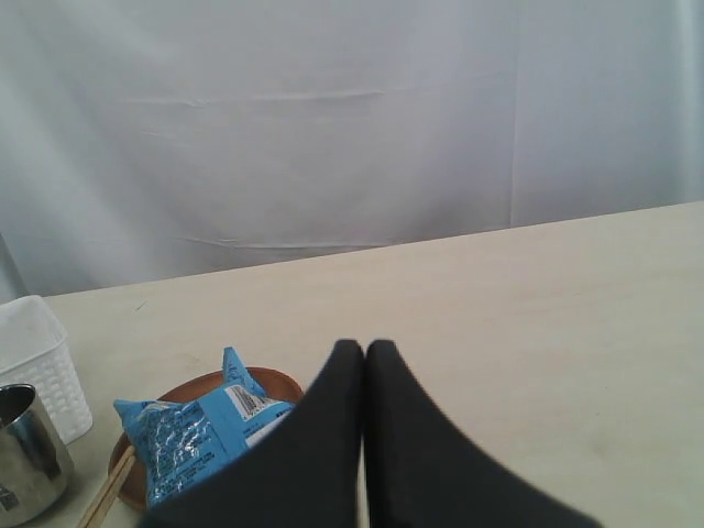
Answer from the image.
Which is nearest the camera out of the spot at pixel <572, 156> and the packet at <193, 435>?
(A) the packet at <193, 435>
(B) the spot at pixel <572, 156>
(A)
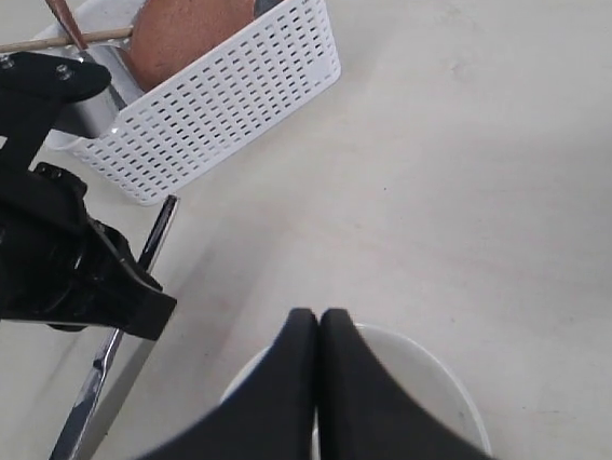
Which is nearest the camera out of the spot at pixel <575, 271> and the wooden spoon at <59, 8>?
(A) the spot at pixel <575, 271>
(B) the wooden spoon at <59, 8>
(A)
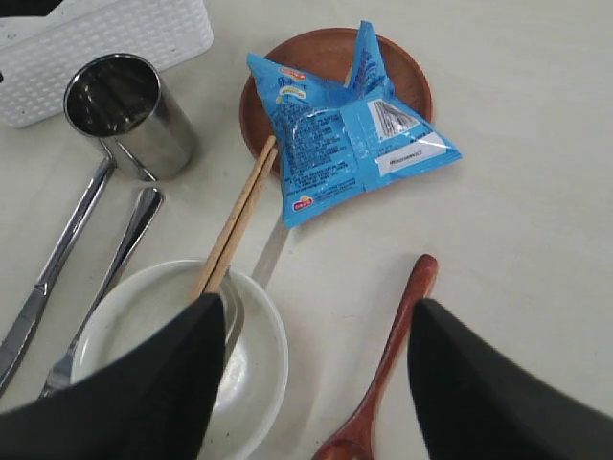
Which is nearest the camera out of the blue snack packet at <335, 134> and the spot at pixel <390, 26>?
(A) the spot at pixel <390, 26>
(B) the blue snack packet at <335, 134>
(B)
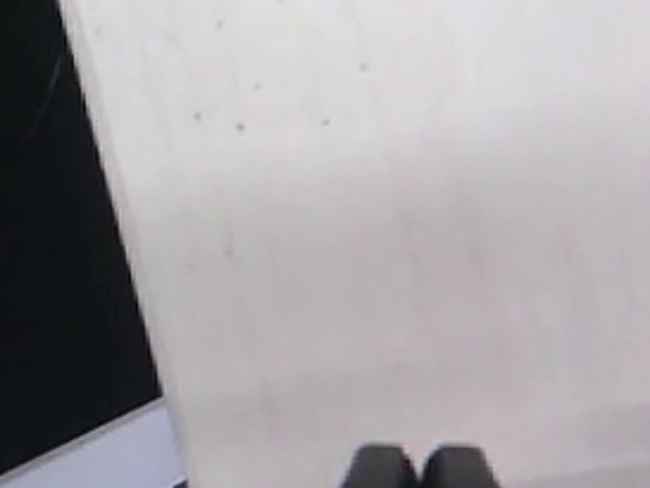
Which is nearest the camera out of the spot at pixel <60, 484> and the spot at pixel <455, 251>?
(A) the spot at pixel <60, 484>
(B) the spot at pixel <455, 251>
(B)
